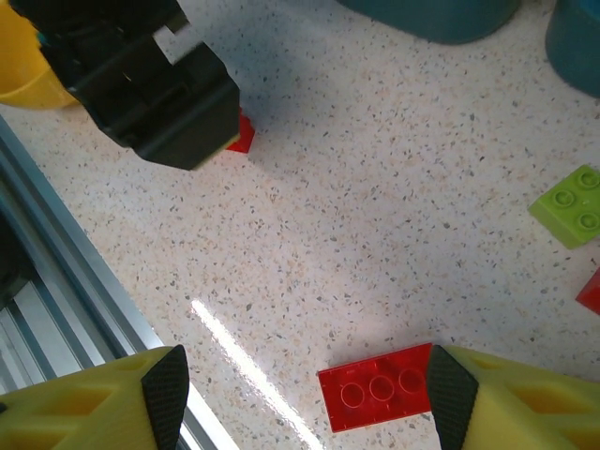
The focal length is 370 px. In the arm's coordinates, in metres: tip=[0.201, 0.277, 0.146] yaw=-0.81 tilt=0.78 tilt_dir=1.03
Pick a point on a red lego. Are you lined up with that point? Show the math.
Red lego: at (378, 389)
Spot straight below the gripper: (364, 348)
Gap right in the image ≈ 0.008 m
Gap up in the image ≈ -0.020 m
Image right, in the arm's axes = (cos(yaw), sin(yaw)) = (cos(-0.81), sin(-0.81)) = (0.689, -0.724)
Image up, in the arm's axes = (-sin(yaw), cos(yaw)) = (0.724, 0.689)
Move = gap right * image right + gap up * image up = 0.008 * (0.689, -0.724) + (-0.020) * (0.724, 0.689) = (-0.009, -0.020) m
Goal = tip + move = (0.201, 0.277) + (-0.009, -0.020) = (0.192, 0.257) m
Length of the move = sqrt((-0.009)^2 + (-0.020)^2) = 0.022 m
Lined up (within 0.02 m)? 0.022 >= 0.02, so no
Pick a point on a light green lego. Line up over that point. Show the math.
Light green lego: at (567, 210)
Spot straight below the gripper: (364, 348)
Gap right in the image ≈ 0.113 m
Gap up in the image ≈ 0.069 m
Image right, in the arm's axes = (cos(yaw), sin(yaw)) = (cos(-0.81), sin(-0.81)) = (0.689, -0.724)
Image up, in the arm's axes = (-sin(yaw), cos(yaw)) = (0.724, 0.689)
Move = gap right * image right + gap up * image up = 0.113 * (0.689, -0.724) + 0.069 * (0.724, 0.689) = (0.128, -0.034) m
Goal = tip + move = (0.201, 0.277) + (0.128, -0.034) = (0.329, 0.243) m
Length of the move = sqrt(0.128^2 + (-0.034)^2) = 0.132 m
Lined up before moving (within 0.02 m)? 0.132 >= 0.02, so no
